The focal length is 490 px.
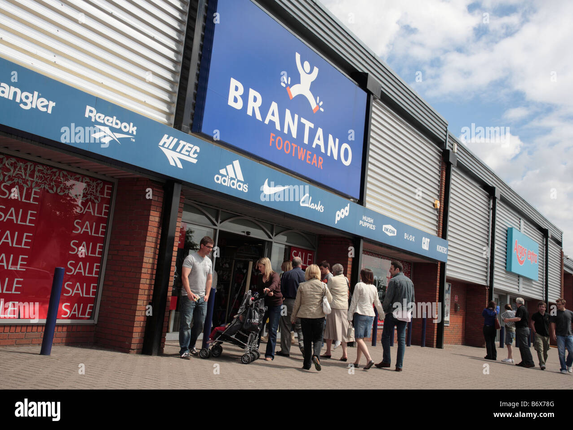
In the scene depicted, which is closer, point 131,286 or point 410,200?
point 131,286

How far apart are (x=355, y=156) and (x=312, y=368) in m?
6.14

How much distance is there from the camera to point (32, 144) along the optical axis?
5.91m

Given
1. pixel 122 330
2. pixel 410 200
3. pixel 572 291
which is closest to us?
pixel 122 330

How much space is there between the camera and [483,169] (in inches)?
804

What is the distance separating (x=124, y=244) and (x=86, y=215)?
2.34 feet

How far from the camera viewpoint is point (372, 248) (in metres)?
14.3

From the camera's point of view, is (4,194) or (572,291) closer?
(4,194)

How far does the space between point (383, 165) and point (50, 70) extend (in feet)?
31.1

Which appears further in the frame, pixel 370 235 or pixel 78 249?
pixel 370 235

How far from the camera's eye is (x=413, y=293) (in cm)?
854

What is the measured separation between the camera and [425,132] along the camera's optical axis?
16.1 m

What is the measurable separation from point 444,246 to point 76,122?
545 inches

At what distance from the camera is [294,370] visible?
724 cm

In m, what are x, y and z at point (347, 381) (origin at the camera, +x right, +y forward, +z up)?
(0.86, 6.82, -2.33)

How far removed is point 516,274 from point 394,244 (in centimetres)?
1410

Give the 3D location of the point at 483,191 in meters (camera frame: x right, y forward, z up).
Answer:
(8.50, 21.04, 1.02)

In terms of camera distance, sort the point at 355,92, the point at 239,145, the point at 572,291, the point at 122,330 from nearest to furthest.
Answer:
the point at 122,330 < the point at 239,145 < the point at 355,92 < the point at 572,291

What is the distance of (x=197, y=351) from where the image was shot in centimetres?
784

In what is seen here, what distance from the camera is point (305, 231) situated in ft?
40.2

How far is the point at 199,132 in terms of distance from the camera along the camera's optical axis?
7776 millimetres

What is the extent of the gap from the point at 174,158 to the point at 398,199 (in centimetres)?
892

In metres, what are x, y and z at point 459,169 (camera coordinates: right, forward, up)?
(6.67, 18.82, 1.75)
